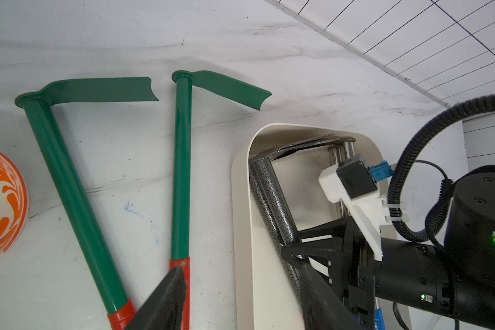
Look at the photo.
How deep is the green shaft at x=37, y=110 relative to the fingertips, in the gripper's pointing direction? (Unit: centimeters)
15.1
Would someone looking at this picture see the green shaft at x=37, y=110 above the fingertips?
yes
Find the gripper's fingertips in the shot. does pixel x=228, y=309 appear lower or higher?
lower
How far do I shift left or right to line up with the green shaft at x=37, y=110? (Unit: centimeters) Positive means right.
-20.4
